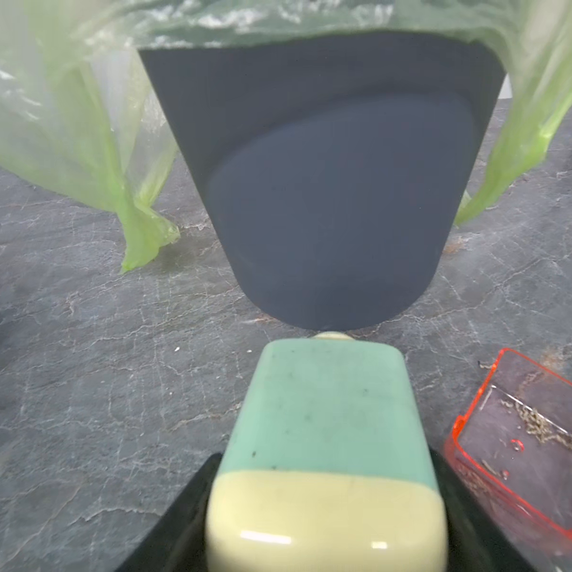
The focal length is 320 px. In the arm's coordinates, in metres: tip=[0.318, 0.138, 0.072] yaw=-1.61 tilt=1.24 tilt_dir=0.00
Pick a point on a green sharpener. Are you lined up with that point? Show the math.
Green sharpener: pixel (320, 411)
Where the gripper would land, going straight down: (325, 467)
Error right in the picture ≈ 0.002 m
Error up in the picture ≈ 0.003 m
Picture right, in the arm's axes = (cos(yaw), sin(yaw)) = (cos(-1.61), sin(-1.61)) = (-0.039, -0.999)
Picture up, in the arm's axes = (-sin(yaw), cos(yaw)) = (0.999, -0.039)
Move = error right × picture right + error up × picture up = 0.002 × (-0.039, -0.999) + 0.003 × (0.999, -0.039) = (0.003, -0.002) m
Target = tip + move = (0.318, 0.138) + (0.003, -0.002) = (0.321, 0.136) m
Length of the move = √(0.003² + (-0.002)²) = 0.004 m
Lined up (within 0.02 m)? 0.004 < 0.02, so yes
